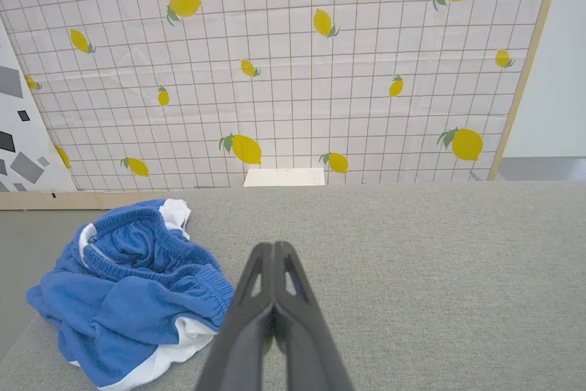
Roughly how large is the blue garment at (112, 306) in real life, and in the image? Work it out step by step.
Actual size: about 13.7 cm
Edge pixels: (59, 339), (205, 250)
Apparent size = sqrt((205 - 59)^2 + (339 - 250)^2) = 171 px
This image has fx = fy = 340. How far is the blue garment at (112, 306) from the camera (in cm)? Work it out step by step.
Depth = focal length * actual size / apparent size = 340 * 13.7 / 171 = 27.2 cm
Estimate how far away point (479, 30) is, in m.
0.729
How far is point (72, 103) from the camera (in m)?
0.938
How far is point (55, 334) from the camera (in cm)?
30.4
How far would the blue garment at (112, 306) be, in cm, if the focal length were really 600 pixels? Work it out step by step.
Depth = focal length * actual size / apparent size = 600 * 13.7 / 171 = 48.1 cm
